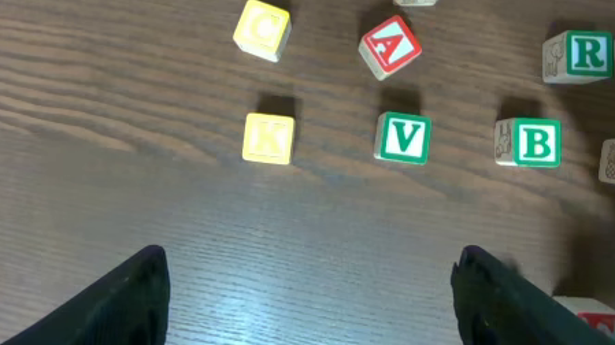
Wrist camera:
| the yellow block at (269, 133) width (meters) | 0.03 |
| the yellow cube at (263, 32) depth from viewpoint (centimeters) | 29 |
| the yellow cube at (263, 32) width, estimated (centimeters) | 3 |
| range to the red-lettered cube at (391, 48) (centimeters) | 29 |
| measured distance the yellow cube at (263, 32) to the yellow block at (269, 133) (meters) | 0.07 |
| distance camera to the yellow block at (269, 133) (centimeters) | 28 |
